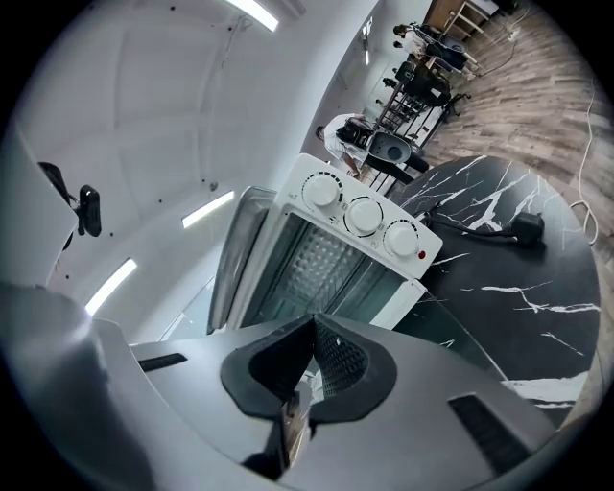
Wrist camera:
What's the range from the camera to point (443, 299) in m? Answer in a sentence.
In this image, the depth of point (443, 299) is roughly 0.150 m.
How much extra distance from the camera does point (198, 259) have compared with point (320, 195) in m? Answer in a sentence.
Along the viewing axis, point (198, 259) lies beyond point (320, 195) by 2.741 m.
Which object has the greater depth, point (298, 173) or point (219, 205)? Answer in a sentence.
When point (298, 173) and point (219, 205) are compared by camera distance, the farther is point (219, 205).
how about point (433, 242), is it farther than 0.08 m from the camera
yes
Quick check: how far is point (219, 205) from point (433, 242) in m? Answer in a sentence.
The segment joining point (219, 205) and point (433, 242) has a length of 3.192 m.
